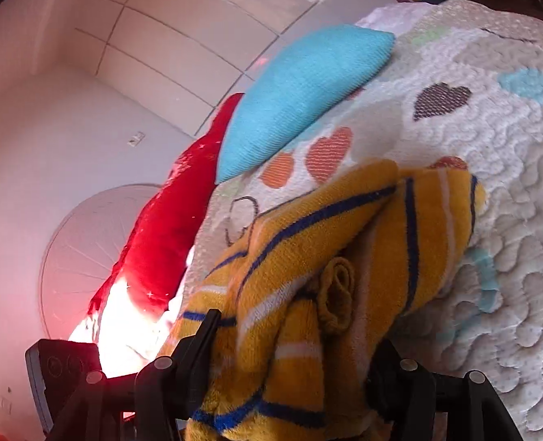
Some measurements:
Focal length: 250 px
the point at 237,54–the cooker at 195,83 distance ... No cooker in this image.
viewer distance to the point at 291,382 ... 6.6 cm.
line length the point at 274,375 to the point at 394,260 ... 6.4 cm.
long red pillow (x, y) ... 173,221
